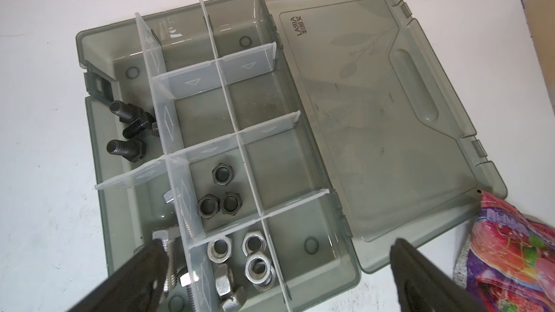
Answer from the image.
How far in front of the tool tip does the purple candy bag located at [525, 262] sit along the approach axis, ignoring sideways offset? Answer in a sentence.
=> The along-axis distance from the fingertips to the purple candy bag located at [525, 262] works out to 2.7 inches.
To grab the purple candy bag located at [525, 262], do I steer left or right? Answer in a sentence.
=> The side of the gripper that the purple candy bag located at [525, 262] is on is the right.
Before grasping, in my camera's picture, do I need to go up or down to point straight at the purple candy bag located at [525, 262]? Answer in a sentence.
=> In the wrist camera frame, the gripper points at the purple candy bag located at [525, 262] by going down.
